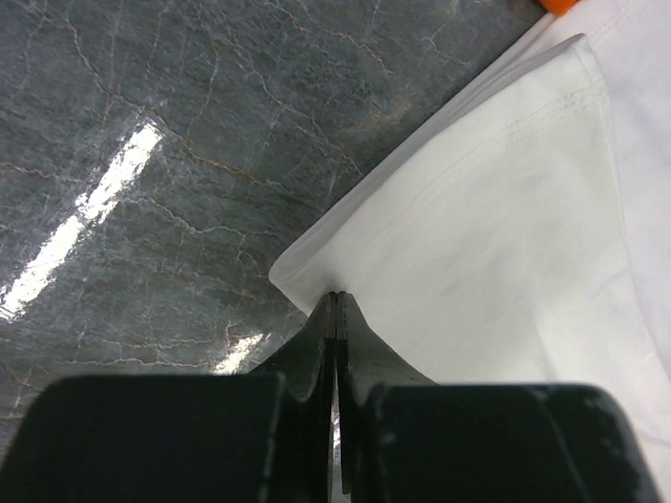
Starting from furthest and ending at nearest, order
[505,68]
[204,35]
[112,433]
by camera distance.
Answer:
1. [505,68]
2. [204,35]
3. [112,433]

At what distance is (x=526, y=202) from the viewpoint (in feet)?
0.55

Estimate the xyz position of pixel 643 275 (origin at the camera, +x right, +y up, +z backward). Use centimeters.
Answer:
(15.3, -1.1, -20.5)

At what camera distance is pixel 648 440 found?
0.23 metres

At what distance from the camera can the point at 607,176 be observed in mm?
173

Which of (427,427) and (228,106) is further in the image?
(228,106)

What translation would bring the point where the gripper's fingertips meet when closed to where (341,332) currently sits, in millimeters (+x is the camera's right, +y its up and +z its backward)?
(2, -1, 46)

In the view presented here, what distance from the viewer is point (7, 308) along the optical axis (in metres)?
0.13

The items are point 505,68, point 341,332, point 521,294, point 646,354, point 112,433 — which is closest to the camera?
point 112,433

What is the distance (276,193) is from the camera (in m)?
0.14

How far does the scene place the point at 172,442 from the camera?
0.03 meters

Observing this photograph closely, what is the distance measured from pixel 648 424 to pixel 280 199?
9.56 inches

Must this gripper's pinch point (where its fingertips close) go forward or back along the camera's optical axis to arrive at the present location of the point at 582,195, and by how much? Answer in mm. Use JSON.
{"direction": "forward", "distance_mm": 23}

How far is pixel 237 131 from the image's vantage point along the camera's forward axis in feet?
0.44

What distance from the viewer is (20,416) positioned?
139 mm

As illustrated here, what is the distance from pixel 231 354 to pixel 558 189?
14.7 cm

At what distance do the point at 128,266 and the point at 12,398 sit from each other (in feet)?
0.20

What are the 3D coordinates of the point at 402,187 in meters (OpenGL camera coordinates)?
(0.022, 0.024, -0.152)

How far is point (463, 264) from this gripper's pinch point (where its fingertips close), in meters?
0.06

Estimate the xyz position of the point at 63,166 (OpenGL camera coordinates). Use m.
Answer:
(-0.084, 0.026, -0.123)

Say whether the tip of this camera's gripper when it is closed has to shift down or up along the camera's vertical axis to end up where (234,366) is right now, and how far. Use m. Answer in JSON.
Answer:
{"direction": "down", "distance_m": 0.025}

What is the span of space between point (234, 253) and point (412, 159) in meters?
0.07

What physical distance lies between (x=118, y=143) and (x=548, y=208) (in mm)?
162

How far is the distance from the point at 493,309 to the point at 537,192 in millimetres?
53

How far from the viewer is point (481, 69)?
0.15m

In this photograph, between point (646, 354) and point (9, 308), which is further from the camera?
point (646, 354)
